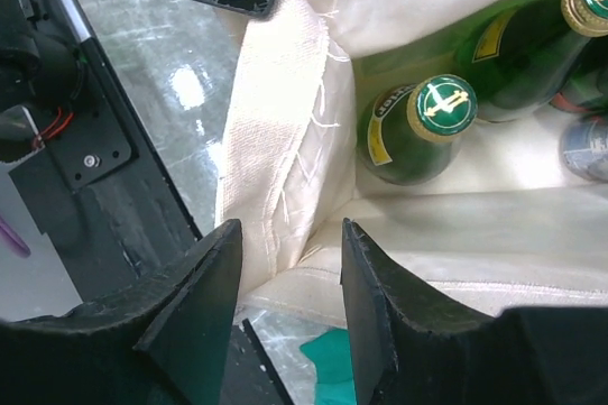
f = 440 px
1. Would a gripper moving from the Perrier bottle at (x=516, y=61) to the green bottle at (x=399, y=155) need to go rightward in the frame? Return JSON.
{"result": "no"}
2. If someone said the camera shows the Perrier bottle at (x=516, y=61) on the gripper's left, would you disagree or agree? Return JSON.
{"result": "disagree"}
